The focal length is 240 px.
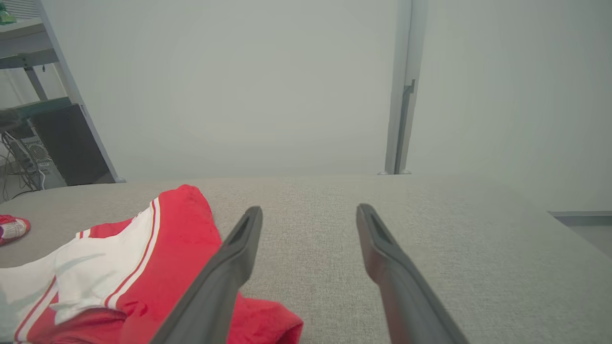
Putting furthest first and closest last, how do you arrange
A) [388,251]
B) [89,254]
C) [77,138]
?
[77,138] → [89,254] → [388,251]

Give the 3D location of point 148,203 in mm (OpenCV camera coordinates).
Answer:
(-268, 20, 401)

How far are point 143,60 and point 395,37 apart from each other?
0.703m

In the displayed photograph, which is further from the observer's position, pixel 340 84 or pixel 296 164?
pixel 296 164

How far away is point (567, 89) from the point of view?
59.4 centimetres

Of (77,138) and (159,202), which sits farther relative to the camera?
(77,138)

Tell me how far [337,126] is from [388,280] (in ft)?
2.228

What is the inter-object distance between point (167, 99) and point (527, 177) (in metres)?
1.153

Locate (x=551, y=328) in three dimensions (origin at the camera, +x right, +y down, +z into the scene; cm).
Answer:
(20.3, 11.3, 18.3)

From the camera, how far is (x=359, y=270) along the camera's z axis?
0.241 metres

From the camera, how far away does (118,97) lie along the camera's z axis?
72.9 centimetres

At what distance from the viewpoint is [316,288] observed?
225mm

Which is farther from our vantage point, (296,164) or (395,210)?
(296,164)

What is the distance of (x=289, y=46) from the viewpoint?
622 mm

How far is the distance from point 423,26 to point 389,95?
175 millimetres

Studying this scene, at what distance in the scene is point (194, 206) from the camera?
30.8 cm

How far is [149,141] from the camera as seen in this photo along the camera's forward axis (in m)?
0.795

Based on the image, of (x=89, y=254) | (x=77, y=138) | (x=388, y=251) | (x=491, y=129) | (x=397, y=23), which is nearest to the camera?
(x=388, y=251)

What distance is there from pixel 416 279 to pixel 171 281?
224 millimetres

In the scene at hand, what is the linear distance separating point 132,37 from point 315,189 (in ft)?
2.302

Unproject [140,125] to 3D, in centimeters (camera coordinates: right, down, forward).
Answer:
(-54.5, -21.7, 77.0)

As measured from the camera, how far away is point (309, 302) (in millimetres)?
213

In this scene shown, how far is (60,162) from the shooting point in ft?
4.082
